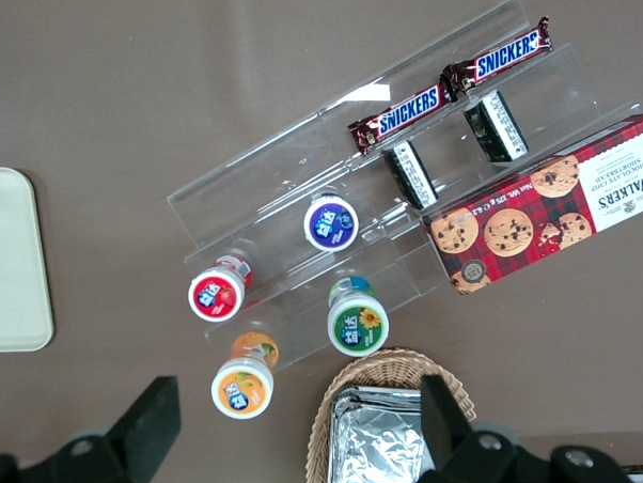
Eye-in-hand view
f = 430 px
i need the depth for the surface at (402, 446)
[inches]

22.4

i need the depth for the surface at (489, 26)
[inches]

20.4

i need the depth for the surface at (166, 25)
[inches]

20.8

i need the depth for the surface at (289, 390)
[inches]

24.5

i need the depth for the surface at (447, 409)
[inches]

4.6

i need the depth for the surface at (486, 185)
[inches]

17.0

